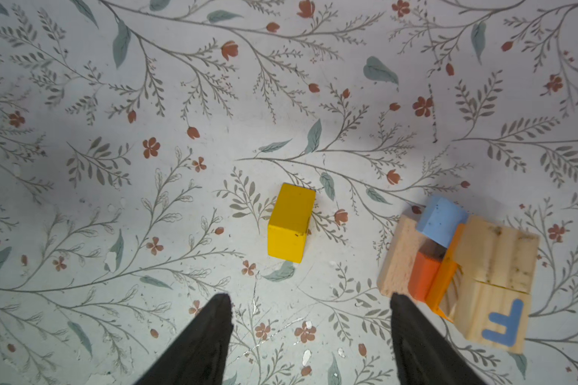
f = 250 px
Q: For a 0.7 in opening, is the yellow block at [287, 223] narrow enough? Return a boolean.
A: False
Q: How far is the yellow block at [287, 223] from the red-orange block at [425, 267] (inches)?
A: 4 in
Q: Estimate depth: the blue block at [443, 215]. [inches]
A: 7 in
